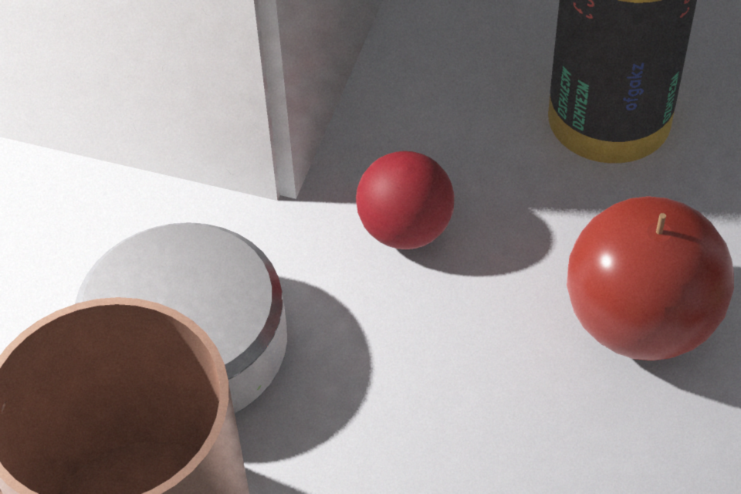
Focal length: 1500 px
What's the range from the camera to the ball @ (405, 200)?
around 631 millimeters
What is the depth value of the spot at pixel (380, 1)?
around 755 millimeters
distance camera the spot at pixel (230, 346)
around 592 millimeters
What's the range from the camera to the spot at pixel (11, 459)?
around 533 millimeters
